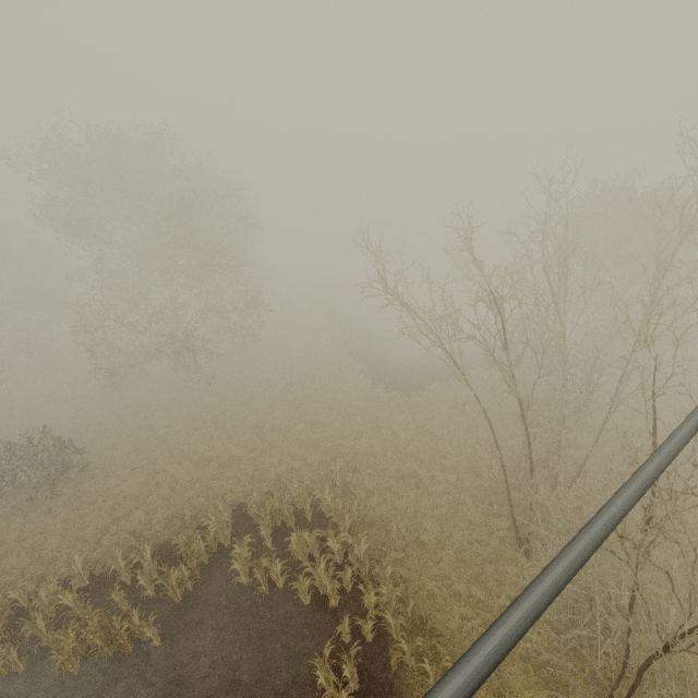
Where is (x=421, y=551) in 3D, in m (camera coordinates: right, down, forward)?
(2.71, 7.57, 13.05)

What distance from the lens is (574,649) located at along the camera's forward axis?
9820mm

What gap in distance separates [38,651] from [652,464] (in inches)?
708

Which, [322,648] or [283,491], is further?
[283,491]

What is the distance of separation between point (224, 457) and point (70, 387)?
20.7 m

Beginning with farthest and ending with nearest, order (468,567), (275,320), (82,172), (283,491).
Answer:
1. (275,320)
2. (82,172)
3. (283,491)
4. (468,567)

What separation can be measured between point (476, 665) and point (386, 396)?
2216 cm

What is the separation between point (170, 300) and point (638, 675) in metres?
30.6

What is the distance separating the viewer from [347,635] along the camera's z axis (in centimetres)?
1047

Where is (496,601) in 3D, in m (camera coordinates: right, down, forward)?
(4.73, 8.09, 11.18)

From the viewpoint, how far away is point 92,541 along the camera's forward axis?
1505 cm

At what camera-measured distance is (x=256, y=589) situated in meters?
12.5

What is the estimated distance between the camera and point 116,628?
10.5 metres

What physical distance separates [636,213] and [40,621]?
3132 centimetres

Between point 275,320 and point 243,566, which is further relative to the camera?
point 275,320

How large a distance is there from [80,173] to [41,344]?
82.6 feet

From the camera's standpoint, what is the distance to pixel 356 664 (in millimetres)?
9500

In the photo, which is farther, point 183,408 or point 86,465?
point 183,408

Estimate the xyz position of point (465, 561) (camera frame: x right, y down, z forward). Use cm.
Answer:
(413, 754, 1240)

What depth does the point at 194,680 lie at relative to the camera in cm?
1030

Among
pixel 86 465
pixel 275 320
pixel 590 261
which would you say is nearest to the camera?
pixel 86 465
